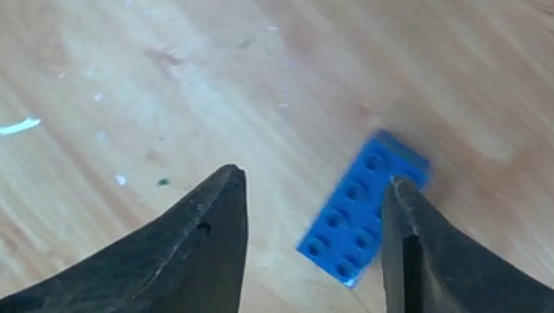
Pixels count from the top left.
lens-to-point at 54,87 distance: 377 millimetres
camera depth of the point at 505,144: 313 millimetres
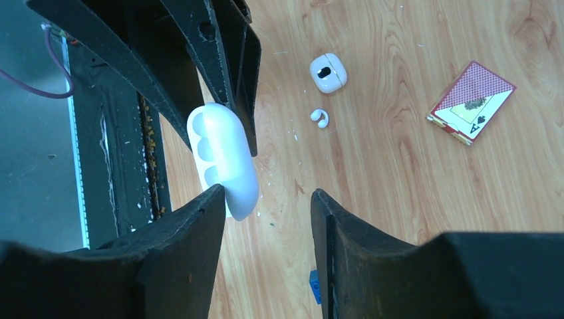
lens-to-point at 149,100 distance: 157 millimetres
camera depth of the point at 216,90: 152 millimetres
